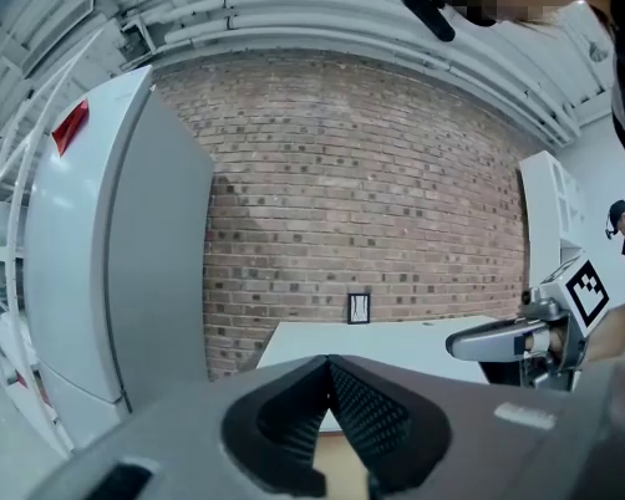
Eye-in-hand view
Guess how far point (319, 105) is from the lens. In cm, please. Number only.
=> 94.2
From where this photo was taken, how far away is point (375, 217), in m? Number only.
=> 0.907
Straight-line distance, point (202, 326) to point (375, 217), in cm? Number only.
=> 97.7
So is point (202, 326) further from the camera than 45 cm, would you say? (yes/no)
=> Yes.
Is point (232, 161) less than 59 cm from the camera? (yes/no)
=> No.
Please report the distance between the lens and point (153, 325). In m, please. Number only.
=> 0.449
